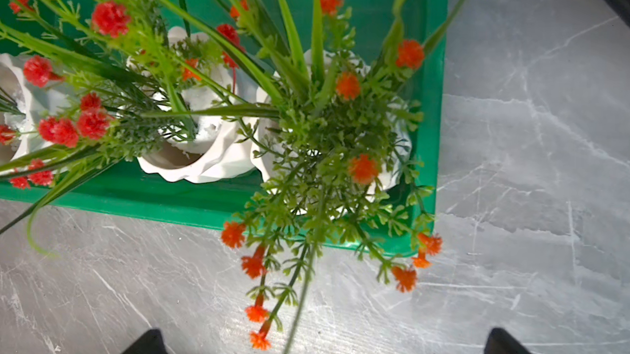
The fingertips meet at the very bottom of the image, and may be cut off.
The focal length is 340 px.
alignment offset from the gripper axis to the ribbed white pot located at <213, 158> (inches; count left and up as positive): 2.6, 0.1
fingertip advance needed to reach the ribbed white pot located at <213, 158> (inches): 4.2
